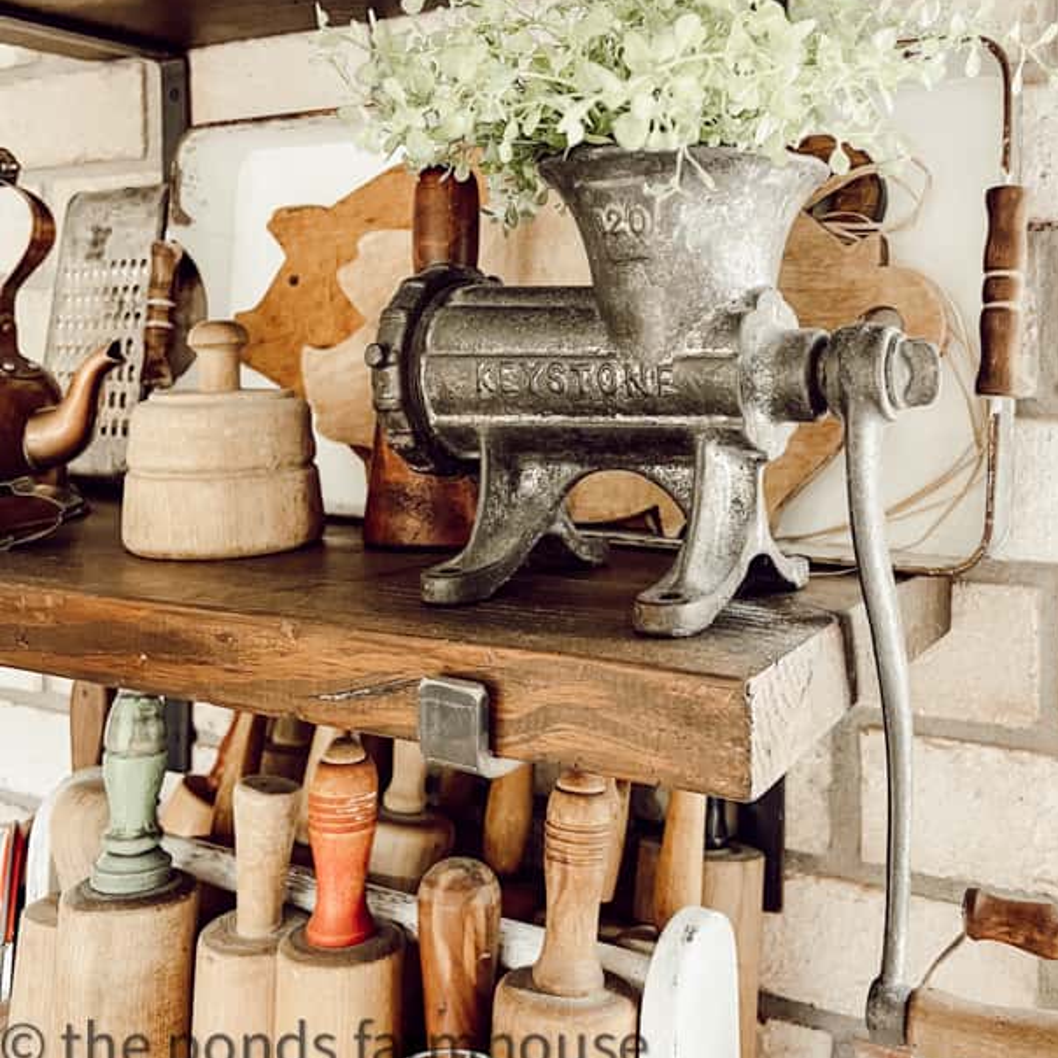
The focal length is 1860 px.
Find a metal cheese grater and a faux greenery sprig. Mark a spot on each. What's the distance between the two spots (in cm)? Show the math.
Metal cheese grater: at (105, 307), depth ≈ 96.3 cm
Faux greenery sprig: at (640, 41), depth ≈ 58.0 cm
Offset across the image ≈ 27.5 cm
Depth offset = 96.3 − 58.0 = 38.3 cm
Distance = √(offset across the image² + depth offset²) = √(27.5² + 38.3²) = 47.2 cm
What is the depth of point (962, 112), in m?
0.771
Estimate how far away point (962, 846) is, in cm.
78.7
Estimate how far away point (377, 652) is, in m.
0.593
